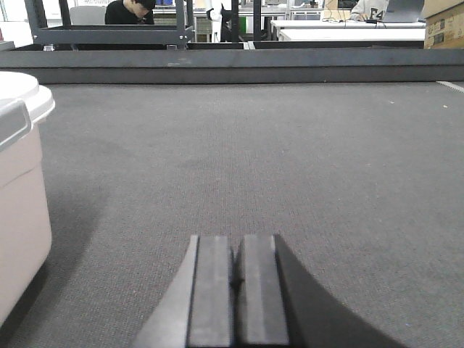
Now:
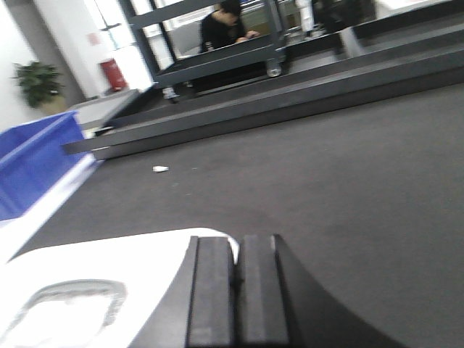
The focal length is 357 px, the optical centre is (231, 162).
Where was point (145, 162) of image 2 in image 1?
out of view
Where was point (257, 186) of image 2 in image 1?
[120, 124]
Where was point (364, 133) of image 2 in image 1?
[244, 101]
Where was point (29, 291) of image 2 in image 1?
out of view
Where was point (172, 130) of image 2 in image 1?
[37, 64]
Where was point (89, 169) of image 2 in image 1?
out of view
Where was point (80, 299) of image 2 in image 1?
out of view
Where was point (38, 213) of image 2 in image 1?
out of view
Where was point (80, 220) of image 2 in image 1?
out of view
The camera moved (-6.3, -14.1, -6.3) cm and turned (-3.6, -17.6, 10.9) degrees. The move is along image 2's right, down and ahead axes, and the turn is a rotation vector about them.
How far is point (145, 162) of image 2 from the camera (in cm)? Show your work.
Same point in image 1: out of view, so can't triangulate
Estimated depth: about 109.9 cm
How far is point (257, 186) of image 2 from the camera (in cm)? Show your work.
Same point in image 1: (120, 124)
Lens distortion: small
Without the rotation = (120, 124) rotated by (3.6, 17.6, -10.9) degrees = (225, 114)
Shift in y = 114 - 186 = -72 px
Pixels from centre = 114 - 162 = -48 px
Depth = (focal length * move down - pixels from centre * move ahead) / shift = (357 * (-14.1) - (-48) * (-6.3)) / (-72) = (-5033.7 - 302.4) / (-72) = -5336.1 / (-72) = 74.1 cm
